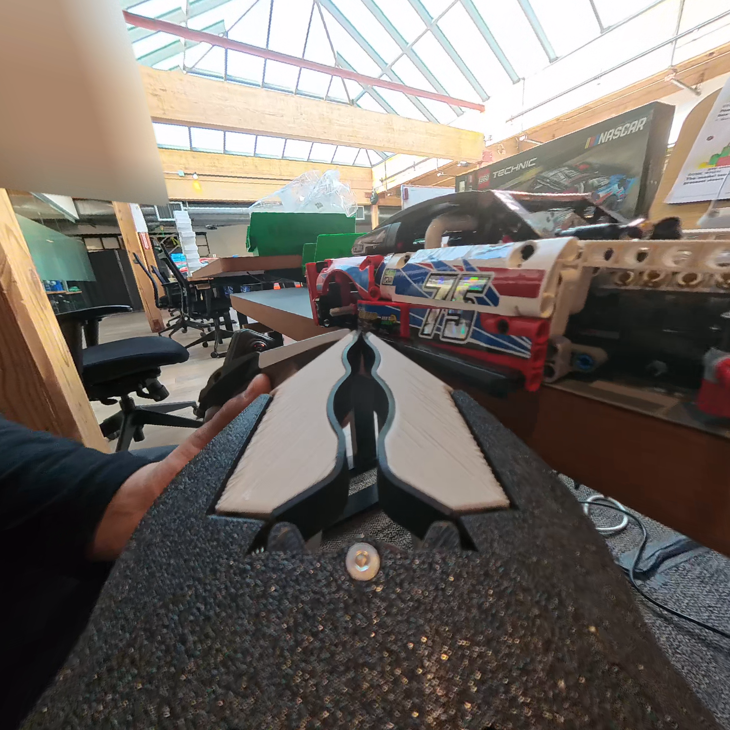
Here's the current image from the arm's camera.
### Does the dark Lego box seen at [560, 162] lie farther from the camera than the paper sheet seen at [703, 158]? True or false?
True.

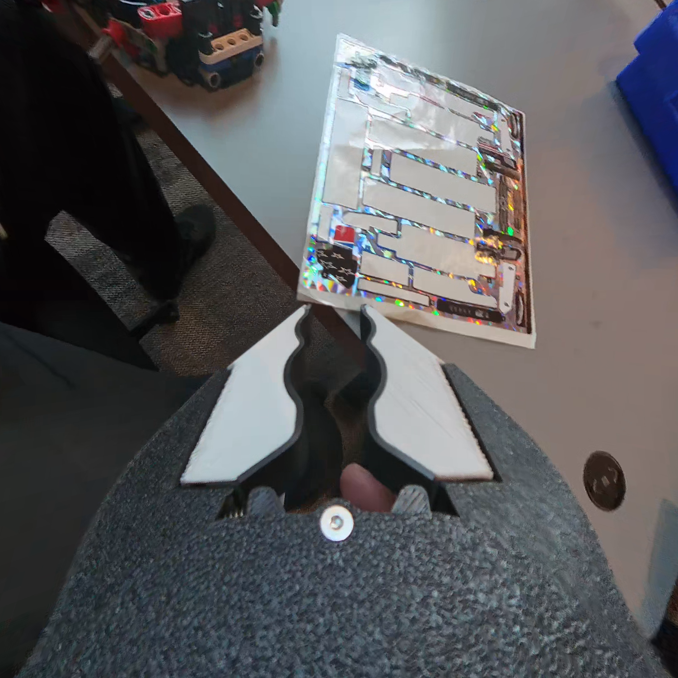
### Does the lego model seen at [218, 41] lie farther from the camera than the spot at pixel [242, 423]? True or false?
True.

